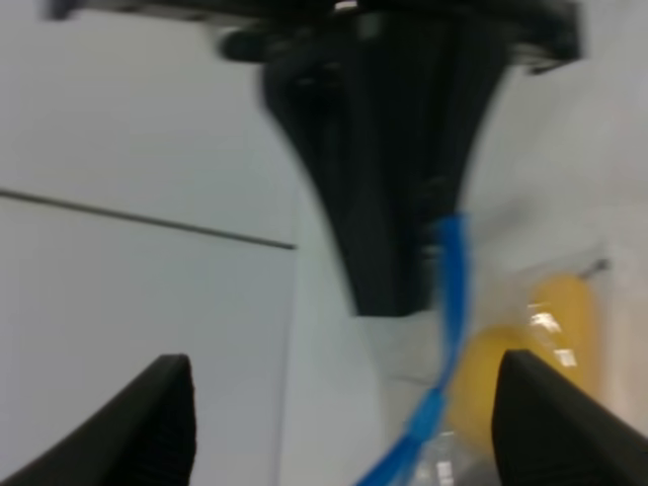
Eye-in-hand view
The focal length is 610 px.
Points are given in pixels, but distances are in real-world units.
How far is the spot at pixel column 221, row 155 to the spot at pixel column 421, row 180? Answer in a sentence.
From the spot at pixel column 221, row 155 to the spot at pixel column 421, row 180 it is 45.9 cm.
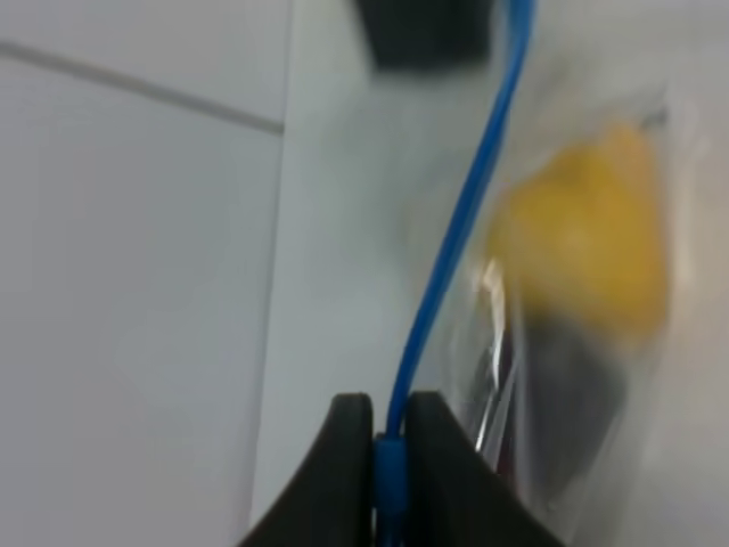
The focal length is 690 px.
How far is the spot at pixel column 56, row 37 to the spot at pixel column 65, row 288? Answer in a sentence.
From the spot at pixel column 56, row 37 to the spot at pixel column 65, row 288 it is 17.5 cm.
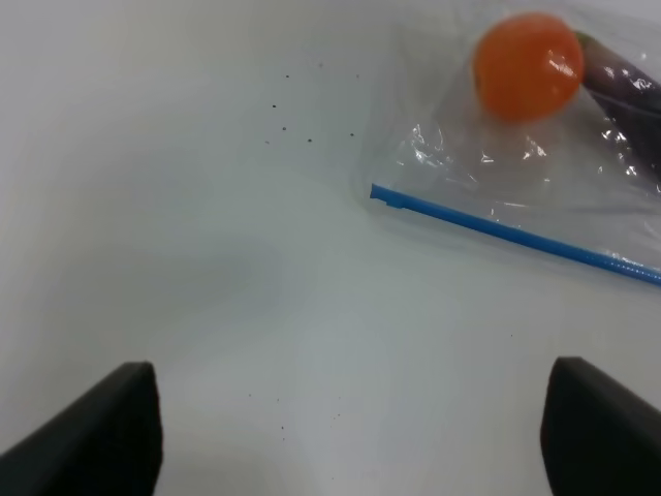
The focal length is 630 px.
How far is the zip strip seen at column 496, row 230 to the spot at pixel column 22, row 254? Answer in a sentence.
From the zip strip seen at column 496, row 230 to the spot at pixel column 22, row 254 it is 31.9 cm.
